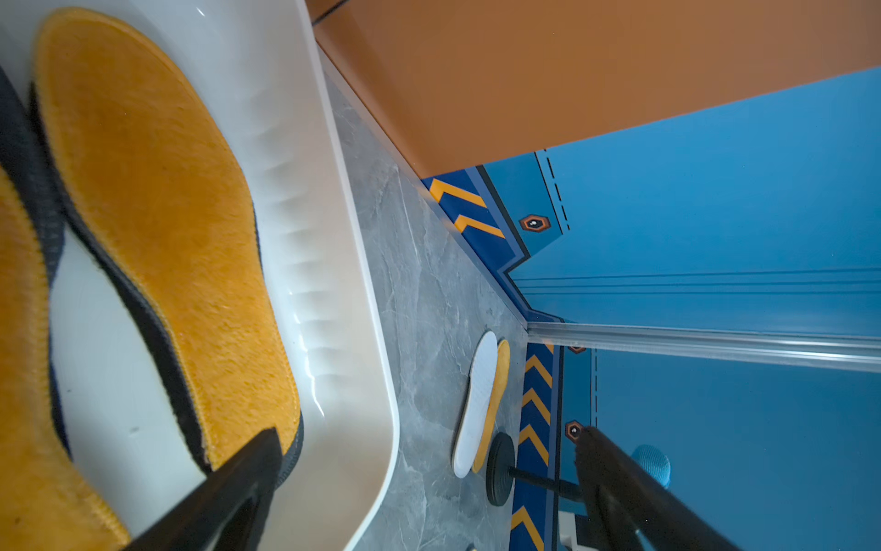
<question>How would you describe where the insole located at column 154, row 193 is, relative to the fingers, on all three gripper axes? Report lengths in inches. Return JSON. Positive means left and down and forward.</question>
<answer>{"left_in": 5.4, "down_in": -2.0, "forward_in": 3.5}</answer>
